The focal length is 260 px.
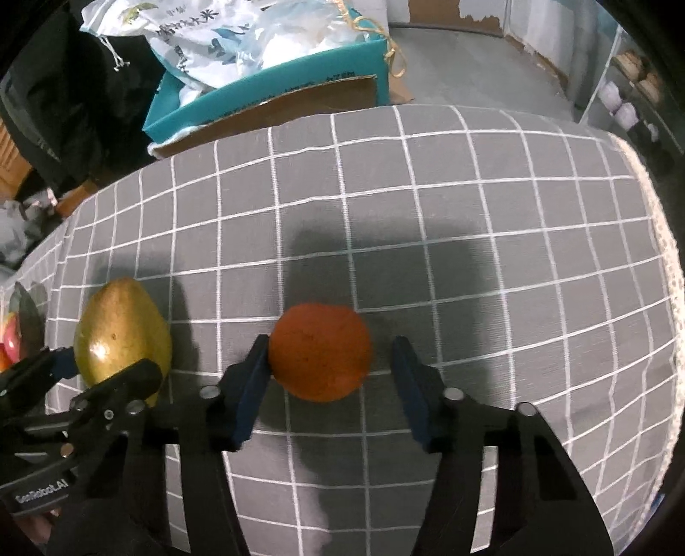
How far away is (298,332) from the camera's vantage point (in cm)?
9.9

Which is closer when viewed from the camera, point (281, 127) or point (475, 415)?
point (475, 415)

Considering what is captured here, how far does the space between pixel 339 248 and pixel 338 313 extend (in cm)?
4.8

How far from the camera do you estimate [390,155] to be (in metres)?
0.14

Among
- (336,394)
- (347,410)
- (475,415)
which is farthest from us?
(347,410)

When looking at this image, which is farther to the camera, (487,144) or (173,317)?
(173,317)

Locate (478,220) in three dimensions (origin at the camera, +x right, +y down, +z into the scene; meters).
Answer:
(0.082, -0.031, 0.129)

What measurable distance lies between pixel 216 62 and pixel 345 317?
1.369ft

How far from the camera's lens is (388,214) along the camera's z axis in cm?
13.9

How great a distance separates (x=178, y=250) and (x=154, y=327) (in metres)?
0.06

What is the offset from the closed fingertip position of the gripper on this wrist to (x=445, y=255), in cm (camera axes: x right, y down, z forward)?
(5.9, -4.8, 0.1)

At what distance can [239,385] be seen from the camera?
0.270 feet

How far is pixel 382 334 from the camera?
12.8 centimetres

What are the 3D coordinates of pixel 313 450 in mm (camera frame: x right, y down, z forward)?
(-10, 91, 117)

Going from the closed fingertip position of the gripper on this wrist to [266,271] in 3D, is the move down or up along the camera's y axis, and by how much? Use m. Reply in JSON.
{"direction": "up", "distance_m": 0.039}

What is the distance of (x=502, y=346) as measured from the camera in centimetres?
11.3

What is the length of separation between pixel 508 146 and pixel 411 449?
7.12 inches

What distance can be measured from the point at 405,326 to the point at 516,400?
7.7 centimetres

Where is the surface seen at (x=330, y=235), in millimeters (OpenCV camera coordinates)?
(0, -23, 143)

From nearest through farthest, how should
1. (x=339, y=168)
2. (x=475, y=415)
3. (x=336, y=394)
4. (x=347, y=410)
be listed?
(x=475, y=415) < (x=336, y=394) < (x=347, y=410) < (x=339, y=168)

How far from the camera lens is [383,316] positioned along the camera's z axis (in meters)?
0.13

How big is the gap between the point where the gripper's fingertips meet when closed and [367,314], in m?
0.03

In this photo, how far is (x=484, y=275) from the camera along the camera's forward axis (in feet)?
0.41

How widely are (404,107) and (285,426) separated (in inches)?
7.85

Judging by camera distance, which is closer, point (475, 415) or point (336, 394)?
point (475, 415)

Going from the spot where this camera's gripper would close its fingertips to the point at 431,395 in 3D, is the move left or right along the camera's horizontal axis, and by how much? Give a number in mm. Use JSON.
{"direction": "right", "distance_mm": 32}

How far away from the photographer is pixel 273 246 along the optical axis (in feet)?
0.49
